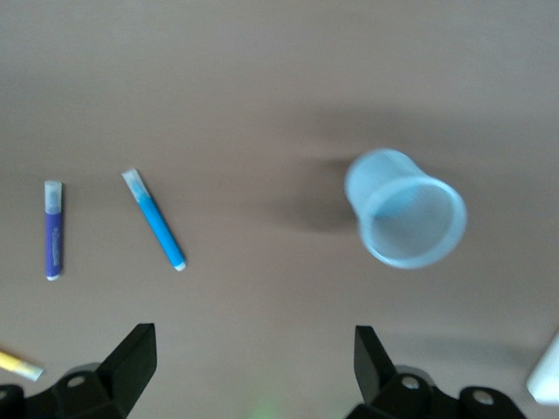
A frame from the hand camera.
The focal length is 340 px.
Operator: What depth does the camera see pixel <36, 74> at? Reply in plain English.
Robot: I'd say 324 millimeters.
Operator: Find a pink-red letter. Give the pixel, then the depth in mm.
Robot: I can't answer that: there isn't a pink-red letter in the photo.
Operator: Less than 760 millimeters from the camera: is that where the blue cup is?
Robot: Yes.
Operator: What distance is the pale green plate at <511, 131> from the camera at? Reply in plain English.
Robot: There isn't a pale green plate in this view.
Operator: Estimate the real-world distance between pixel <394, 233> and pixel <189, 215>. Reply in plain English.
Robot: Approximately 231 millimeters.
